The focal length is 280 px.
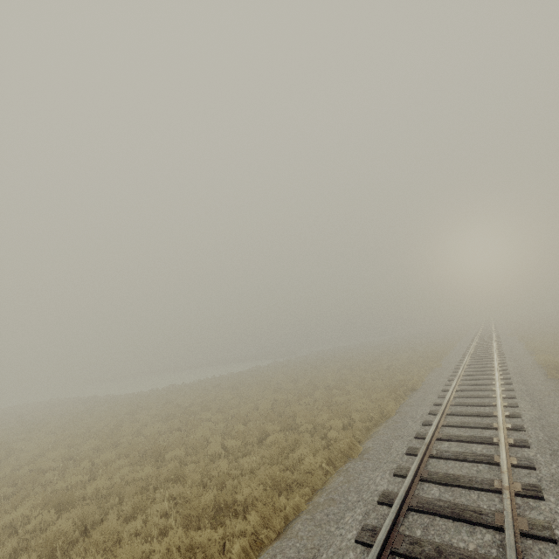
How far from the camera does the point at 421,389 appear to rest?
1362cm

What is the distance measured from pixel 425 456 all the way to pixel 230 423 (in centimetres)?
937

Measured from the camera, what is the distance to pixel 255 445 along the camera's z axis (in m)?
10.1

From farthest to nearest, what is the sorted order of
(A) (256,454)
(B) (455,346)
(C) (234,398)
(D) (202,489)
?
1. (B) (455,346)
2. (C) (234,398)
3. (A) (256,454)
4. (D) (202,489)

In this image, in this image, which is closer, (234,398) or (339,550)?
(339,550)

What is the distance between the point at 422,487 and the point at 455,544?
1512 mm

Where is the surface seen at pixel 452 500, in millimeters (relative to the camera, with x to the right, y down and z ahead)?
(3121, 3986, 5031)

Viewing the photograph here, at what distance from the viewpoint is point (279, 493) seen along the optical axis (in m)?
7.13

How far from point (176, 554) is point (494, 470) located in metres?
6.47

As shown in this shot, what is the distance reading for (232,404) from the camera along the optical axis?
1698 cm

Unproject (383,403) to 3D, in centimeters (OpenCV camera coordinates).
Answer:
(435, 519, 1166)

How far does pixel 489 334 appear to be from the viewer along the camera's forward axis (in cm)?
3266

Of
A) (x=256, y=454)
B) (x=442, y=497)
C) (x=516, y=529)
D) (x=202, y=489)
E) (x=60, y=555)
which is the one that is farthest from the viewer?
(x=256, y=454)

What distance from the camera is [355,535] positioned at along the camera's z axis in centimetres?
455

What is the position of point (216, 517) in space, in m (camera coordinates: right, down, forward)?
(-1.50, 5.63, 6.61)

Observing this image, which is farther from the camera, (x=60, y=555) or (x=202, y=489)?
(x=202, y=489)

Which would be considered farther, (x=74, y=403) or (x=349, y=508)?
(x=74, y=403)

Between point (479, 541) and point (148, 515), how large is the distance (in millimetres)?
6886

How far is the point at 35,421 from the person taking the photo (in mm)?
22531

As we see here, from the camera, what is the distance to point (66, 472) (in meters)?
10.0

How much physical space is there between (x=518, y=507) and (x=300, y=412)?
864cm

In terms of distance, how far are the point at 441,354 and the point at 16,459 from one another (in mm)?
28490
